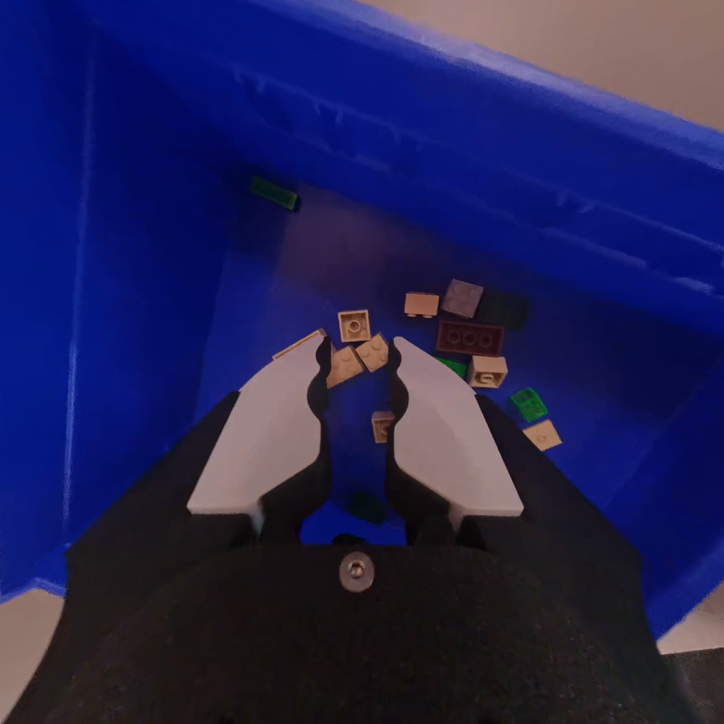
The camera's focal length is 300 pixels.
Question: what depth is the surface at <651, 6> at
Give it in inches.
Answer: 4.9

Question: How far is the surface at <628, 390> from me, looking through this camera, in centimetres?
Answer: 16.4

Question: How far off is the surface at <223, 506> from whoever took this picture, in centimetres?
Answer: 6.2

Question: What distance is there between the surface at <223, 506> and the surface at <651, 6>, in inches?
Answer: 9.3

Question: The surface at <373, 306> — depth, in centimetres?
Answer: 16.8

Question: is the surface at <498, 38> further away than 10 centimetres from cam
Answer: Yes.

